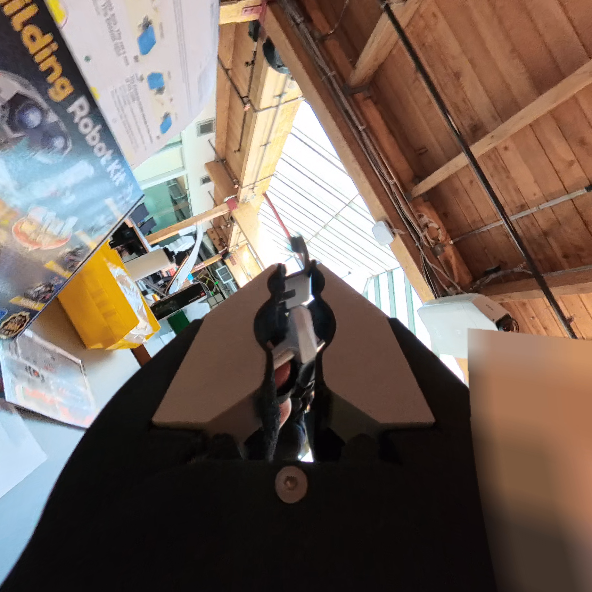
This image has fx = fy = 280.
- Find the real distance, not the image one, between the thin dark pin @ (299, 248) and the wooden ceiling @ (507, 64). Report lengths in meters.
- roughly 2.780 m
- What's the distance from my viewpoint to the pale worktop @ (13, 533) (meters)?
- roughly 0.232 m
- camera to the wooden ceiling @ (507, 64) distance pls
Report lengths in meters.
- roughly 1.878 m
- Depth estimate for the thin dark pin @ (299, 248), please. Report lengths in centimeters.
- roughly 13.7 cm
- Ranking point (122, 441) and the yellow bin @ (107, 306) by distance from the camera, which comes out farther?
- the yellow bin @ (107, 306)
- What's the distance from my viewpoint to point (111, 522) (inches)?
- roughly 1.9 in
